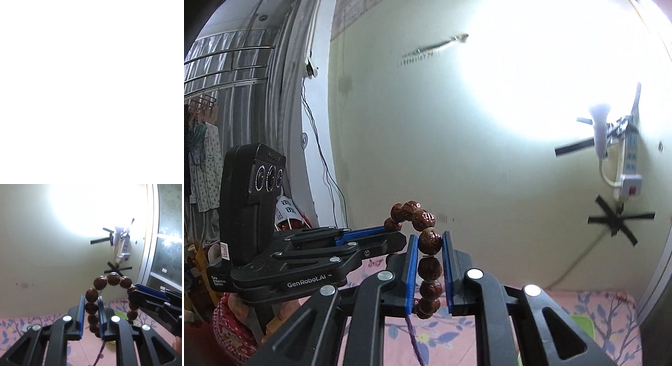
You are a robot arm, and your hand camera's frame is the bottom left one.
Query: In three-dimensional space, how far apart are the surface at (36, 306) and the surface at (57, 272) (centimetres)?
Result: 22.4
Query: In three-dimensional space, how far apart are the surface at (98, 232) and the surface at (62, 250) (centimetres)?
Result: 20.0
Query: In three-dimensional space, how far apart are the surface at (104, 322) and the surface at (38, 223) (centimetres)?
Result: 42.7
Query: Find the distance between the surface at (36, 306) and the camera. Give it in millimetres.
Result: 462
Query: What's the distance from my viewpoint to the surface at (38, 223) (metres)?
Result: 0.332
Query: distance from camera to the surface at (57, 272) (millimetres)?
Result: 451
